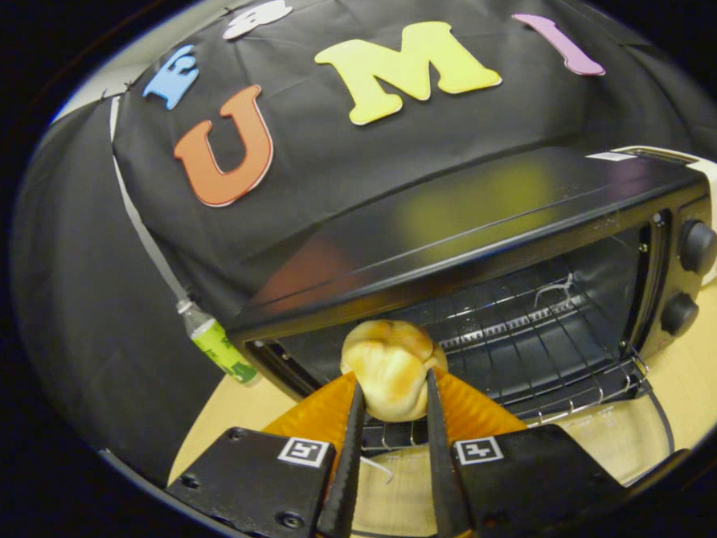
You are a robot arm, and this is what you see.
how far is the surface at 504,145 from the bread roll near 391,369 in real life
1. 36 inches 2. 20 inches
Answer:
2
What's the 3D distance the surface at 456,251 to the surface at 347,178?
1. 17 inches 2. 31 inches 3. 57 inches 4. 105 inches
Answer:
1
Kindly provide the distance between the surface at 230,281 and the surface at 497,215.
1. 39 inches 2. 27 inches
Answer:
2
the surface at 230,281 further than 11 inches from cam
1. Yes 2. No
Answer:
1
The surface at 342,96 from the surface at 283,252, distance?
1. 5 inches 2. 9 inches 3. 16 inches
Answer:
3
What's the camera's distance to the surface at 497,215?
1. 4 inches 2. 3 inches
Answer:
1
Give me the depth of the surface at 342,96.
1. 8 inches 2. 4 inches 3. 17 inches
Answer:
3
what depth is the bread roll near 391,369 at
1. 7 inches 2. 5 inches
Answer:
2
